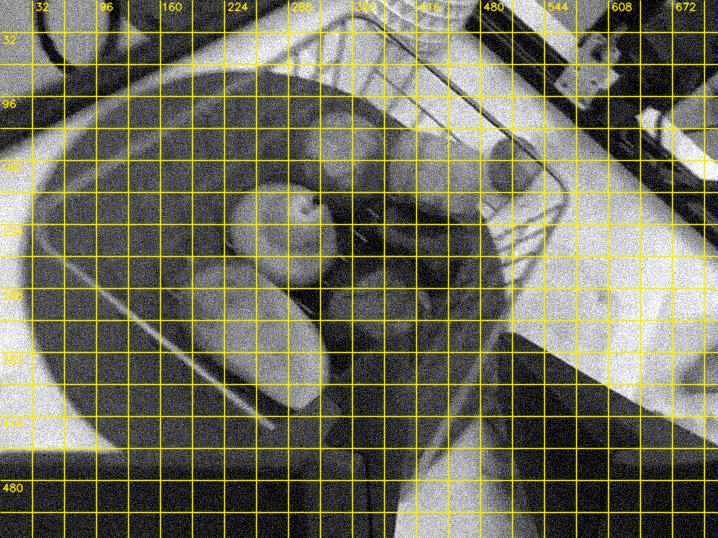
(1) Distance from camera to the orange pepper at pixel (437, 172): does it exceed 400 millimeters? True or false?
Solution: false
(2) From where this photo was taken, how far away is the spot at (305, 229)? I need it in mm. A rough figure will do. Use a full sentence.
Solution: Seen from the camera, the spot at (305, 229) lies at a depth of 319 millimeters.
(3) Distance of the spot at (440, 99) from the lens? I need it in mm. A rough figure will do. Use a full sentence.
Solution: The distance from the camera to the spot at (440, 99) is 548 millimeters.
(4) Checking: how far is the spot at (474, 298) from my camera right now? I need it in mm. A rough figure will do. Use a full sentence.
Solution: The spot at (474, 298) lies at roughly 442 millimeters from the camera.
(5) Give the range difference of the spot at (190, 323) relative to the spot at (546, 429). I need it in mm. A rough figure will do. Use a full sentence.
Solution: Taking the spot at (546, 429) as the reference, the spot at (190, 323) is farther away by 237 millimeters.
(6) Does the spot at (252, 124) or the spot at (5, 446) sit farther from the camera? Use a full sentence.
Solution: Between the spot at (252, 124) and the spot at (5, 446), the greater distance from the camera belongs to the spot at (252, 124).
